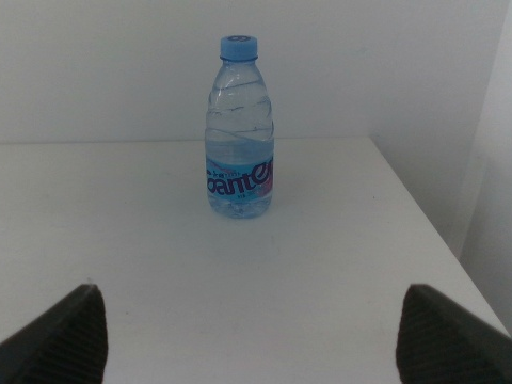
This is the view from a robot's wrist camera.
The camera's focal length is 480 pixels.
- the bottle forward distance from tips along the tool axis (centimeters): 31
